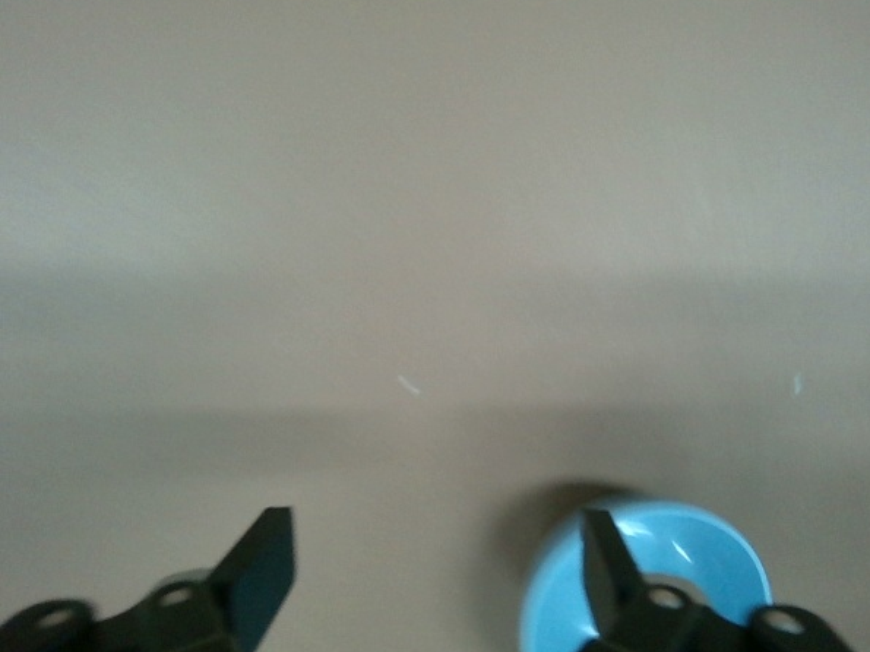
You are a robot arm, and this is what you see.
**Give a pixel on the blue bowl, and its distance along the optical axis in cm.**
(x=687, y=541), 32.0 cm

